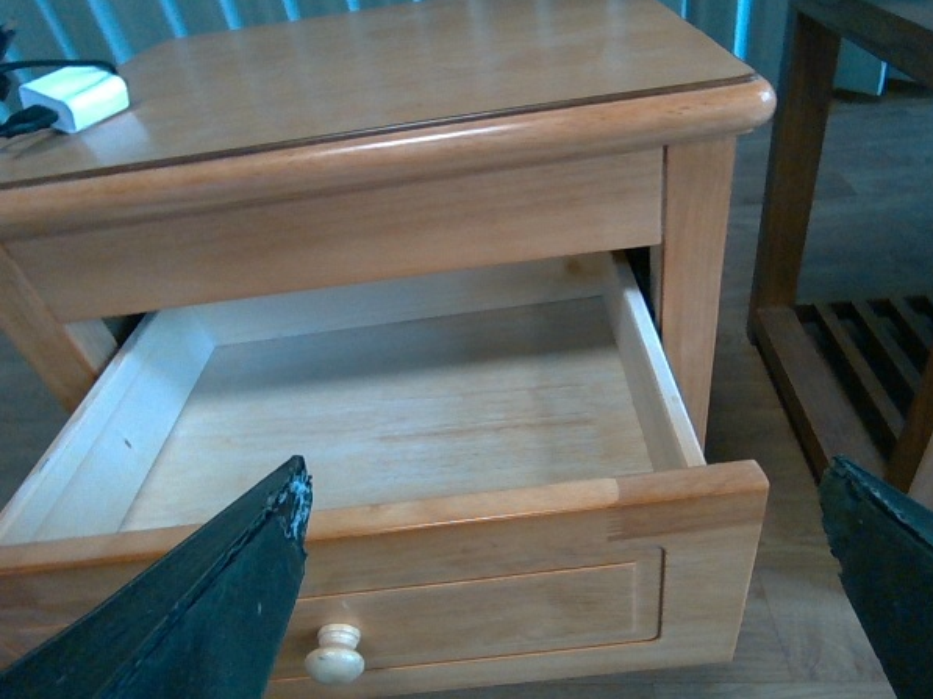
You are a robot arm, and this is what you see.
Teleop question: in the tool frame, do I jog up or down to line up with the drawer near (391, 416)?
Down

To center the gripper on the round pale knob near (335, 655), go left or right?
Left

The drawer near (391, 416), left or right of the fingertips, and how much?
Left 0.085m

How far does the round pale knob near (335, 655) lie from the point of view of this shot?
0.260m

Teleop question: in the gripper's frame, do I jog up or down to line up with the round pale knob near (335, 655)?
Down

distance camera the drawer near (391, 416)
0.433m

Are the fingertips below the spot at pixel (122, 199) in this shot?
Yes

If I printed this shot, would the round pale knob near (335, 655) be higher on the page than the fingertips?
No

